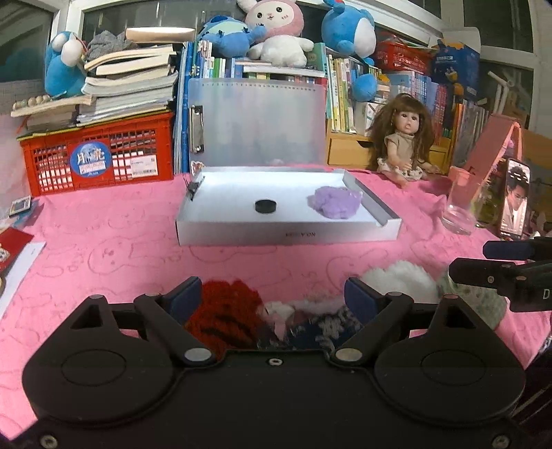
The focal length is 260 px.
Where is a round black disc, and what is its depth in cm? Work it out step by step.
Location: (263, 206)
Opposite edges: (255, 206), (276, 206)
Apparent size = 276 - 255 = 21 px
Physical size ≈ 3.3 cm
Distance = focal length · physical size / apparent size = 260 · 3.3 / 21 = 40.9 cm
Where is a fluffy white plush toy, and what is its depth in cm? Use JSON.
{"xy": [282, 47], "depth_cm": 55.7}
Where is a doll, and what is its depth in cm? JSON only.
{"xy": [401, 130], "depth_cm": 59.2}
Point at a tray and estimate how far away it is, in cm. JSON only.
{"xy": [202, 226], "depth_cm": 29.9}
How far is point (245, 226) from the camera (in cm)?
30.5
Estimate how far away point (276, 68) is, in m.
0.537
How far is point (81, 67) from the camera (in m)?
0.380
